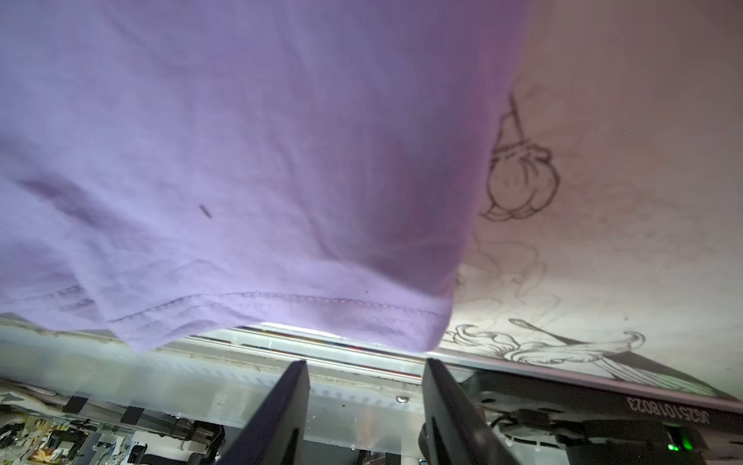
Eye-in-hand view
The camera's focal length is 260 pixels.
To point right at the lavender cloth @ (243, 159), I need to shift 3 cm left and 8 cm up.
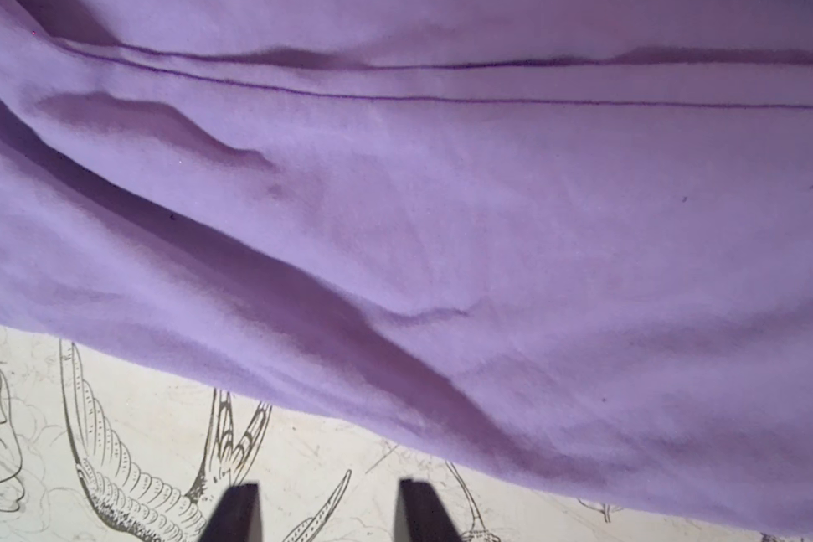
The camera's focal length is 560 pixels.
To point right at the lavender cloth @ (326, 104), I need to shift 0 cm left and 4 cm up.
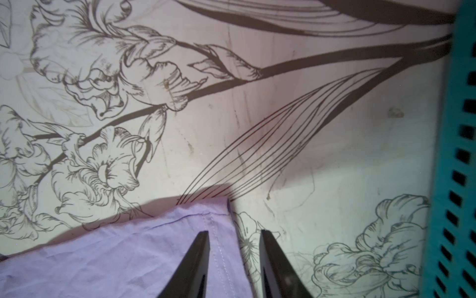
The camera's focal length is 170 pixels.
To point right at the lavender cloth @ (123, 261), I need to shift 10 cm left and 6 cm down.
